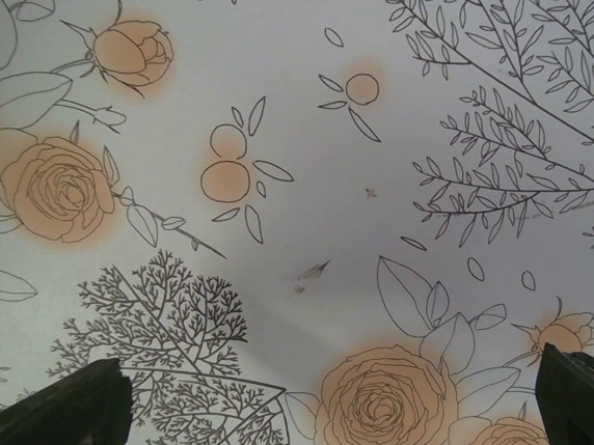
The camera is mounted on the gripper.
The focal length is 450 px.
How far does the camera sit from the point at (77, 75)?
11.6 centimetres
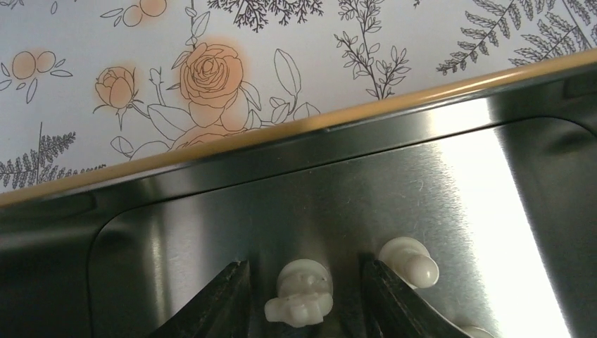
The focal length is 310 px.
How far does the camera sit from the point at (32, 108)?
12.5 centimetres
